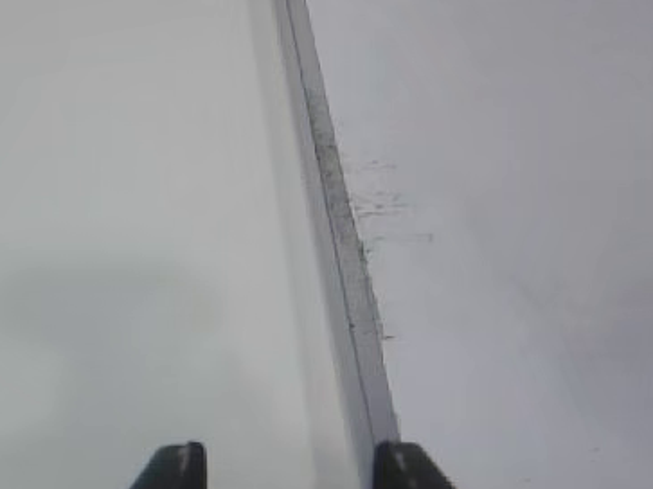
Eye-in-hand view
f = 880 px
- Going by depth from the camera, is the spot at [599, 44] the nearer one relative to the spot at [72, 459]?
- no
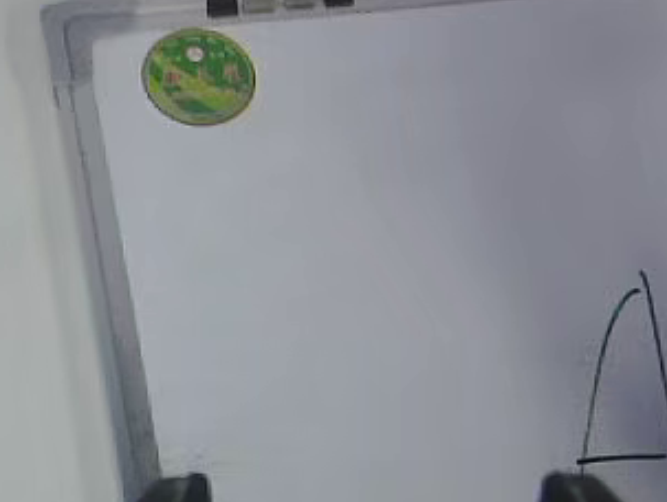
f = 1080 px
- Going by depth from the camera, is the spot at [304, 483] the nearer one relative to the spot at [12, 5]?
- yes
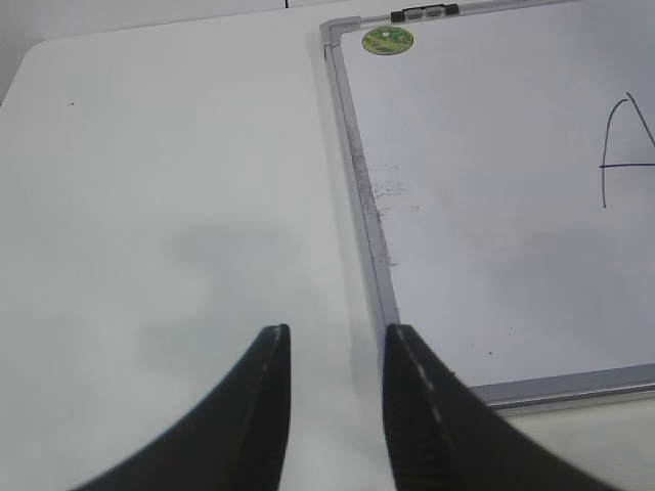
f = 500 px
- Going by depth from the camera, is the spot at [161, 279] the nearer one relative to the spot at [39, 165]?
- yes
